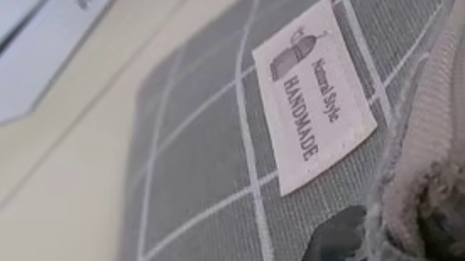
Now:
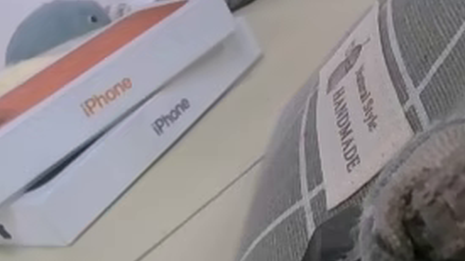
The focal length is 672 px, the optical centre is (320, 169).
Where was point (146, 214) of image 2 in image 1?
[92, 69]
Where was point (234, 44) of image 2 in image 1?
out of view
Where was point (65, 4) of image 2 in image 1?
out of view
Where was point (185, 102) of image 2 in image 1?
out of view
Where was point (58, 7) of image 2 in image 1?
out of view
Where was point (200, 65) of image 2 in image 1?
out of view
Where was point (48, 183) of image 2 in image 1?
out of view
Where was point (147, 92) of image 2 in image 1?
out of view
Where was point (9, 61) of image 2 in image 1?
out of view
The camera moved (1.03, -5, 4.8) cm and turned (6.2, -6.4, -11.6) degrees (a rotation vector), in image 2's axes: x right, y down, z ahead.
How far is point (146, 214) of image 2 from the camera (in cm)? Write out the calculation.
Same point in image 1: (92, 69)
Lens distortion: small
Without the rotation = (92, 69) rotated by (-6.2, 6.4, 11.6) degrees = (191, 109)
Parallax in y = 109 − 214 = -105 px
Pixels from centre = 109 − 169 = -60 px
Depth = (focal length × move down − pixels from centre × move ahead) / parallax = (672 × (-5) − (-60) × 4.8) / (-105) = (-3360 − (-288)) / (-105) = -3072 / (-105) = 29.3 cm
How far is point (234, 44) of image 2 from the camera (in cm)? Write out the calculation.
Same point in image 1: out of view, so can't triangulate
Estimated depth ≈ 38.5 cm
